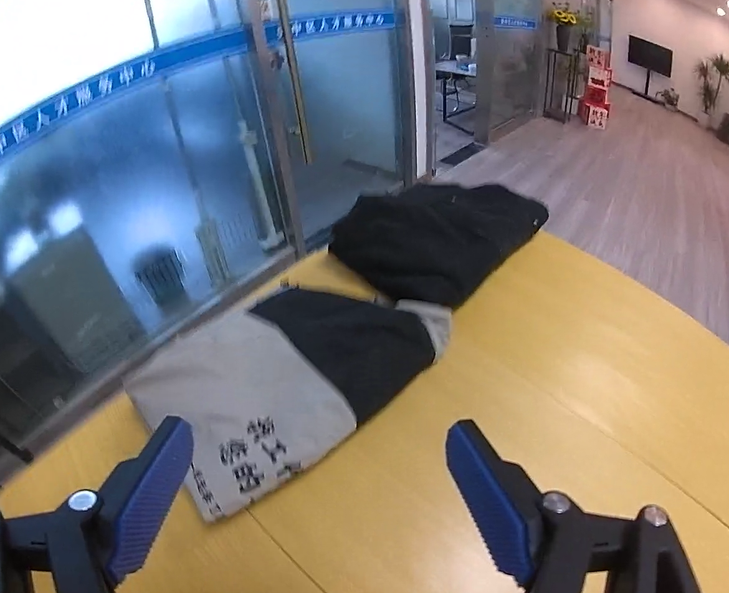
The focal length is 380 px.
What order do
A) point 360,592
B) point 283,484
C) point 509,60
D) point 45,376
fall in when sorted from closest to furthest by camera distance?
point 360,592 < point 283,484 < point 45,376 < point 509,60

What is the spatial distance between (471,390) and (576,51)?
4.474 m

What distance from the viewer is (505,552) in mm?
72

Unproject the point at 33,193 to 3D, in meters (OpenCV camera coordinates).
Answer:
(-1.075, -0.371, 0.877)

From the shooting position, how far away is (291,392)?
458mm

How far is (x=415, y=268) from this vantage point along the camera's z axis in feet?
2.005

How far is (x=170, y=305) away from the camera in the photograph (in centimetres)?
154.7

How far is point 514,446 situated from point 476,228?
356 millimetres

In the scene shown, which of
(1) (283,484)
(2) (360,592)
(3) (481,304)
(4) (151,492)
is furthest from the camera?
(3) (481,304)

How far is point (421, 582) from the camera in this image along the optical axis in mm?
309

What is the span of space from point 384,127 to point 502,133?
166.9 cm

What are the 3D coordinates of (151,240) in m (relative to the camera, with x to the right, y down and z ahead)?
(-0.843, -0.237, 1.347)

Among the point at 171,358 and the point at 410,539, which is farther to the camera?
the point at 171,358

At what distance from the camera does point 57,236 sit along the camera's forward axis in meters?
1.014

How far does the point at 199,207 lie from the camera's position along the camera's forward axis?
1.455 meters

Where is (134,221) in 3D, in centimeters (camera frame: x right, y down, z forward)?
(-86.5, -30.4, 125.2)

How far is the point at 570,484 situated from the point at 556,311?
283 mm

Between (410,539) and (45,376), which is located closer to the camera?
(410,539)

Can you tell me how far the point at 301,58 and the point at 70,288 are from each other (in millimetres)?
1342

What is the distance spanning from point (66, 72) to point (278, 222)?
119.3 cm

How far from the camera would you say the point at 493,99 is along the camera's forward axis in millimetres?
2830

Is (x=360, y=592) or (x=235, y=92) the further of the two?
(x=235, y=92)

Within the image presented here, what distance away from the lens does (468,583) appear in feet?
0.995
